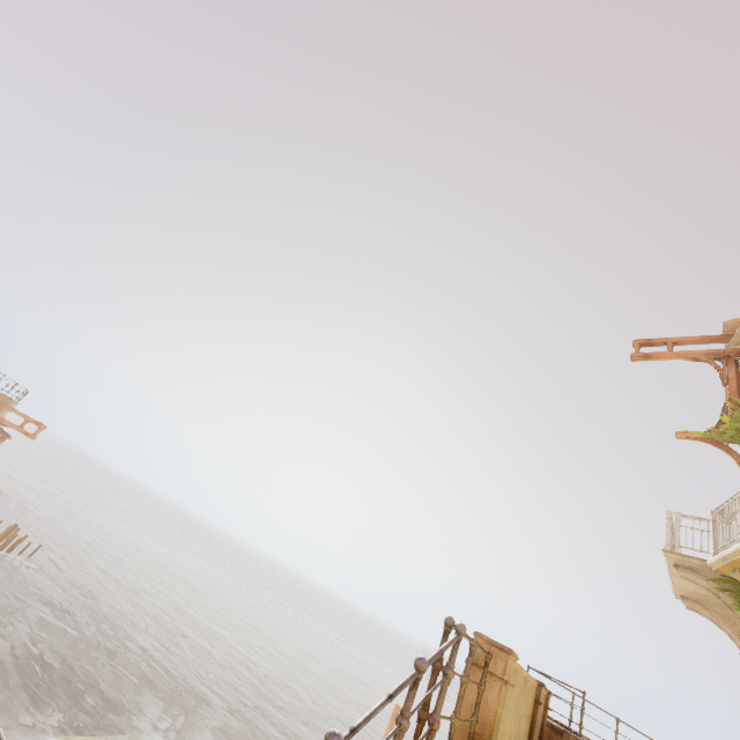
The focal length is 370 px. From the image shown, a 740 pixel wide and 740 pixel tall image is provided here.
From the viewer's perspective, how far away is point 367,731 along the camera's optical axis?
3578 centimetres

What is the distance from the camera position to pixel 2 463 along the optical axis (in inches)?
2783

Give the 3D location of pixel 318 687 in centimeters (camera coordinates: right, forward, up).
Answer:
(-573, 4119, -3533)

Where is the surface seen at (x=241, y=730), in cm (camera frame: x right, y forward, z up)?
(-797, 2286, -2225)

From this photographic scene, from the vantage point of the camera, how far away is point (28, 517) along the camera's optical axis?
142ft

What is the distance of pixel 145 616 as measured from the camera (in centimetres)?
3275

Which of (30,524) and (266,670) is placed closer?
(266,670)

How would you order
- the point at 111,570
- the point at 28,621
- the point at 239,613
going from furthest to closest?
the point at 239,613 → the point at 111,570 → the point at 28,621

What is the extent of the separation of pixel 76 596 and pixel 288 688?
20.7m

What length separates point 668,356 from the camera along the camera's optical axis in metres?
13.5

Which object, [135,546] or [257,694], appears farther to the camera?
[135,546]

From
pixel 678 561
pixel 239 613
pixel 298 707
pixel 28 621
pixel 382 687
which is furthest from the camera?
pixel 382 687

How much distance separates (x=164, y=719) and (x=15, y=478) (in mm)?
65764

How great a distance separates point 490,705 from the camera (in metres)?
4.75

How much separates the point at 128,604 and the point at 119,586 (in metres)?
4.62

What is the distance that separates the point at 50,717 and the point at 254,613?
183ft

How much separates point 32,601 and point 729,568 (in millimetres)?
35389

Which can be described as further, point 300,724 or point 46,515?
point 46,515

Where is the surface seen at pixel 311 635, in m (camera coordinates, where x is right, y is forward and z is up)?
(-11.70, 74.12, -53.16)

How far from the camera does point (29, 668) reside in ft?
57.6

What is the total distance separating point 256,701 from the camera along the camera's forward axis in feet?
92.8

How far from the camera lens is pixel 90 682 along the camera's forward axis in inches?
754

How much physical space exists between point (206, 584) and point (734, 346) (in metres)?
76.5
